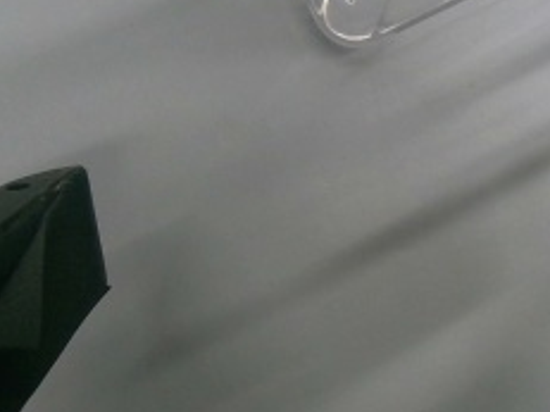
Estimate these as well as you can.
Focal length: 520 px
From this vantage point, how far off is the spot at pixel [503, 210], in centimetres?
Around 11.0 centimetres
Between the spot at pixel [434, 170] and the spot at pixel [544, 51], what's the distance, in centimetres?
Around 3.8 centimetres
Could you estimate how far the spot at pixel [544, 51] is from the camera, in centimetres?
Around 11.1 centimetres
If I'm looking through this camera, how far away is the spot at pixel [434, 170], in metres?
Around 0.110 metres
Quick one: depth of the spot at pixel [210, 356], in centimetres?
Around 10.9 centimetres
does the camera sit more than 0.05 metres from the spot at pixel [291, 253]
Yes
